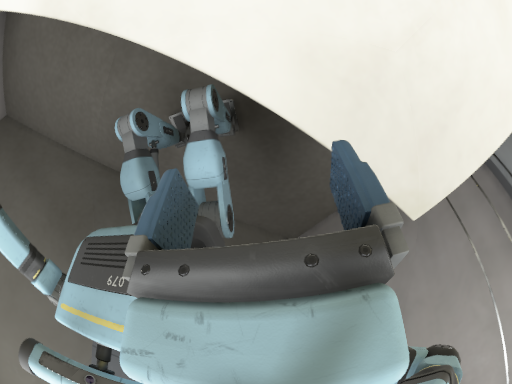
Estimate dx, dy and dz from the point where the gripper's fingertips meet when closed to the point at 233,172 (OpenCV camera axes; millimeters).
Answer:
(-173, -139, 1445)

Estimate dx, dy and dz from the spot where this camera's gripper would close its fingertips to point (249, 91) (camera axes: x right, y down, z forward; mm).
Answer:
(-12, -161, 194)

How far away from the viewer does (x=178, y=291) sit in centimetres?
6.1

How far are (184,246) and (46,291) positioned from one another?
656 mm

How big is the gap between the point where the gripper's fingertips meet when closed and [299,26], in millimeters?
275

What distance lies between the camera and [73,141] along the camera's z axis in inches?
49.55

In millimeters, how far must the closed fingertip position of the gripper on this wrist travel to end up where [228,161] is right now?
1399

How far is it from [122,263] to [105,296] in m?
0.086

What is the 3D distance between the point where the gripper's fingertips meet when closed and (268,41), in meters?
0.259

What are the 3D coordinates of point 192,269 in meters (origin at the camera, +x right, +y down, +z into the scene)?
(-0.022, 0.027, 0.066)

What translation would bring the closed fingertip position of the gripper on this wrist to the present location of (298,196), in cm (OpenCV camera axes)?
(37.0, 4.9, 165.0)

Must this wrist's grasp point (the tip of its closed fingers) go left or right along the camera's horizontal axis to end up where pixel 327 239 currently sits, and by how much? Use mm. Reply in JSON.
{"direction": "right", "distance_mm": 23}

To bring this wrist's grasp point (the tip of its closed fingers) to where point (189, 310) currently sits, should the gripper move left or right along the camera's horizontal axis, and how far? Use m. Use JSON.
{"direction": "left", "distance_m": 0.021}

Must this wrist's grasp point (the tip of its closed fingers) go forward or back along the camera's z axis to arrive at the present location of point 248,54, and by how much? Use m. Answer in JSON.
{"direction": "forward", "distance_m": 0.147}

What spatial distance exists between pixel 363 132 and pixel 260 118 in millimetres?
956

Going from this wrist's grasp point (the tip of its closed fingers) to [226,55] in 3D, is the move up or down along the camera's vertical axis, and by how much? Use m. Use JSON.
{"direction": "up", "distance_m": 0.207}

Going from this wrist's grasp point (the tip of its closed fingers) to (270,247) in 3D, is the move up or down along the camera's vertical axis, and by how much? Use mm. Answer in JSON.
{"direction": "down", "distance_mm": 28}

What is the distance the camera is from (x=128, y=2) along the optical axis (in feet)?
0.607

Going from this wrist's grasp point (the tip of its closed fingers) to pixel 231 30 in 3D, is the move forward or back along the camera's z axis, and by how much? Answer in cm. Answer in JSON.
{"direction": "forward", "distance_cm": 11.6}

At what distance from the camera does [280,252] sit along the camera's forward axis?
0.064 m
